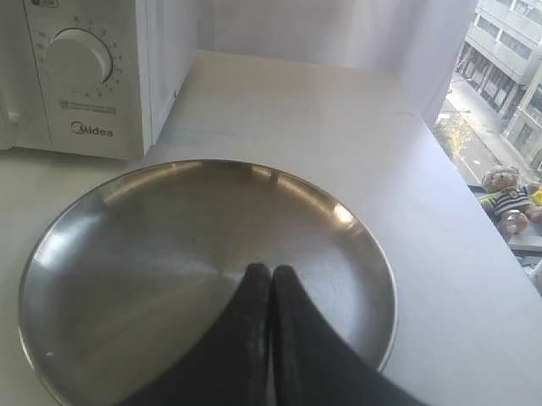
Is the tray at (128, 280) within a radius of 4.8in around the gripper fingertips?
[A] Yes
[B] No

[B] No

